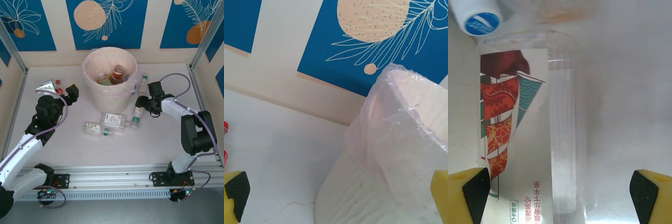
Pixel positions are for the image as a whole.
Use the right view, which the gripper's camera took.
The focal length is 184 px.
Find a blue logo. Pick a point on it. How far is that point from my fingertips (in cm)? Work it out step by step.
Where the fingertips would meet: at (560, 177), depth ≈ 9.4 cm
Blue logo: at (479, 14), depth ≈ 11.9 cm
Ahead = object depth − fingertip depth = 11.9 − 9.4 = 2.5 cm
Right of the fingertips ≈ -5.2 cm
Down from the fingertips ≈ -9.8 cm
Straight-line distance = √(ahead² + right² + down²) = √(2.5² + (-5.2)² + (-9.8)²) = 11.4 cm
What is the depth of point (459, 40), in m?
0.148
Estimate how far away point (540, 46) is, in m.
0.094
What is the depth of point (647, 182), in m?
0.078
